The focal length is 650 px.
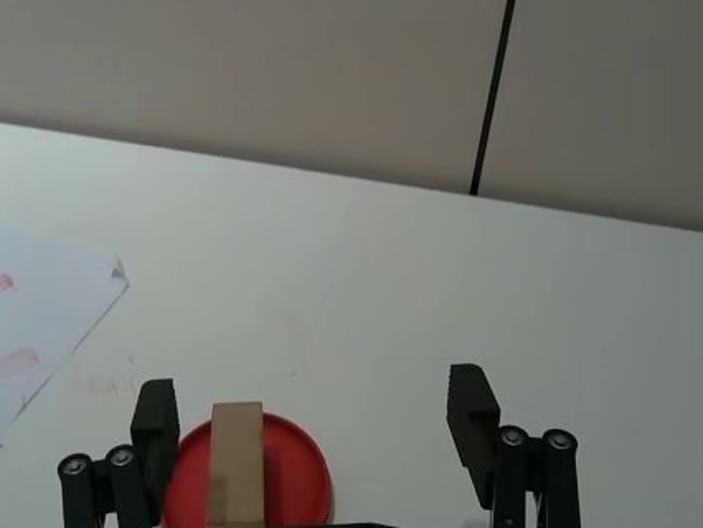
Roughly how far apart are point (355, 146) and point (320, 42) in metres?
0.068

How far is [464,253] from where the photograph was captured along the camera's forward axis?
354 millimetres

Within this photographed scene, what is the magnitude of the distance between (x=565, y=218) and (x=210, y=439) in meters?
0.227

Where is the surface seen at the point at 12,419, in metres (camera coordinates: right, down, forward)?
(-0.148, 0.068, 0.275)

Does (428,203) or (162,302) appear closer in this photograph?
(162,302)

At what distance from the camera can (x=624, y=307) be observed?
0.330m

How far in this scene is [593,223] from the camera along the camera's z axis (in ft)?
1.206

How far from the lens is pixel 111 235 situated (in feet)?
1.187

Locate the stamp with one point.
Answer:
(235, 469)

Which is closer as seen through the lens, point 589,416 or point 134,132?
point 589,416

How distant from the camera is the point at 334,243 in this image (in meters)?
0.360

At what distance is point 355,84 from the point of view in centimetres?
37.0

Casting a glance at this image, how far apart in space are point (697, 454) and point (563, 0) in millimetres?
209

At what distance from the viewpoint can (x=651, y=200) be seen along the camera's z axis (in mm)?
369

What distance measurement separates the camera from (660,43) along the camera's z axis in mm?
312

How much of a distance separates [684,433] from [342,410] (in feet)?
0.474

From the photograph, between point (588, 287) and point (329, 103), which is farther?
point (329, 103)

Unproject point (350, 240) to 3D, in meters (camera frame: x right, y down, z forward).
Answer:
(-0.001, -0.014, 0.362)
